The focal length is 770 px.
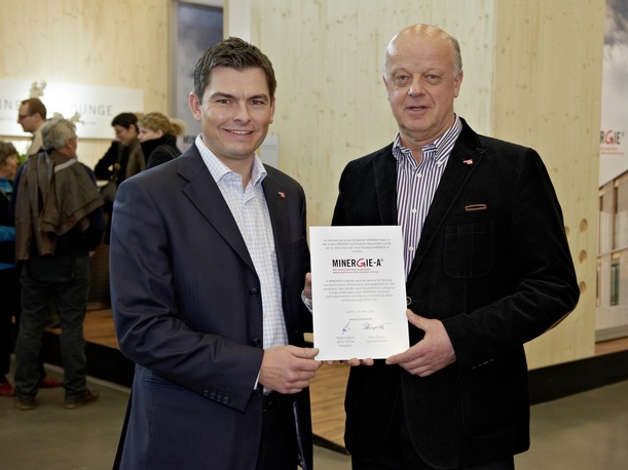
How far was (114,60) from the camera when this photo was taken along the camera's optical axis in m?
10.3

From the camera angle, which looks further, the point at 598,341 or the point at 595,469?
the point at 598,341

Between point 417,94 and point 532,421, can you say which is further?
point 532,421

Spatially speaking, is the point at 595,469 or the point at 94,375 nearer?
the point at 595,469

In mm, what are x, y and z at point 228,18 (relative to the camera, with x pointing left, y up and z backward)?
(764, 1937, -6876)

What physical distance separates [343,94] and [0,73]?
541 centimetres

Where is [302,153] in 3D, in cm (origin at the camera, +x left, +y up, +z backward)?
(9, 66, -625)

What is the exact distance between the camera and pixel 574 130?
5.36m

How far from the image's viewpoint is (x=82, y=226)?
5.18 m

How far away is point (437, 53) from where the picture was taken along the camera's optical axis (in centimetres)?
222

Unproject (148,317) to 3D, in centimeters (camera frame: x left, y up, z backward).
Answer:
(41, -21, -192)

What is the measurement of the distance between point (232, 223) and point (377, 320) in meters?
0.47

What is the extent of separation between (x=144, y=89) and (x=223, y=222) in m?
9.00

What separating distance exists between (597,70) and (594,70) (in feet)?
0.13

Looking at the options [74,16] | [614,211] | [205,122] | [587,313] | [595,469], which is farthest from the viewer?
[74,16]

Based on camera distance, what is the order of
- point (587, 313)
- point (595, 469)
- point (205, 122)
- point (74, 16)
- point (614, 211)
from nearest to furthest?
point (205, 122) → point (595, 469) → point (587, 313) → point (614, 211) → point (74, 16)

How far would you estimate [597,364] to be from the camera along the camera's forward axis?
5.80 metres

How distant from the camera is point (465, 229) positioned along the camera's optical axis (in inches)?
83.9

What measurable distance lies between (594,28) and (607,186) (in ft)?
5.76

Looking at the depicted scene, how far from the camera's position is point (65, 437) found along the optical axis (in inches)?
189

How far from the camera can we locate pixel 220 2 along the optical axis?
431 inches

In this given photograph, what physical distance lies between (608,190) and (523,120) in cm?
212

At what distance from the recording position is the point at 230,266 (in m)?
2.00
